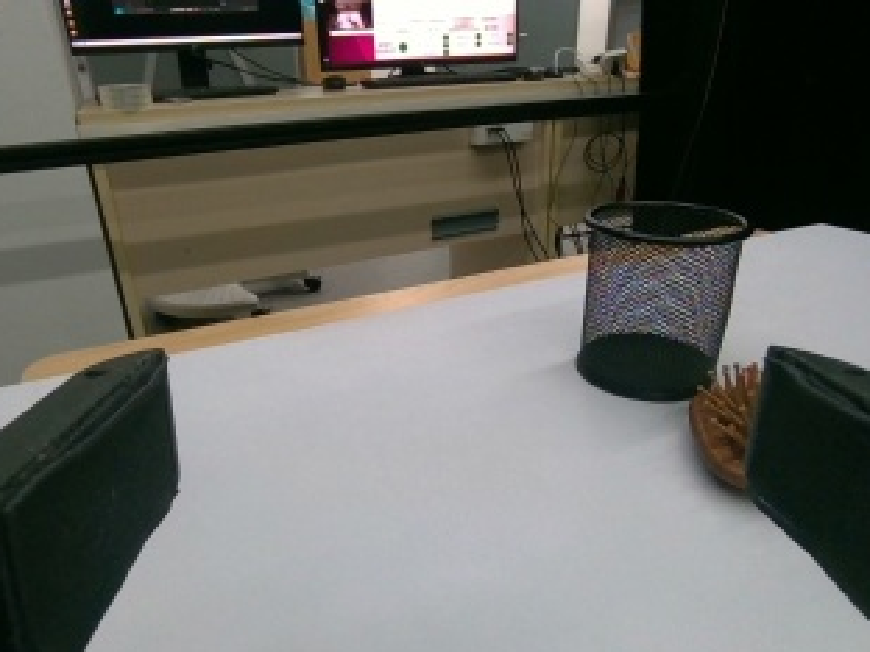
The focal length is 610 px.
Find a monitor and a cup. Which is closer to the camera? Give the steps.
Monitor: at (408, 34), depth ≈ 173.9 cm
Cup: at (662, 243), depth ≈ 30.9 cm
Comparison: 30.9 < 173.9
Closer: cup
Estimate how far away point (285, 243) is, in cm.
151.8
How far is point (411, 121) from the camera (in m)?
1.19
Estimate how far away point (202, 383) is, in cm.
40.0
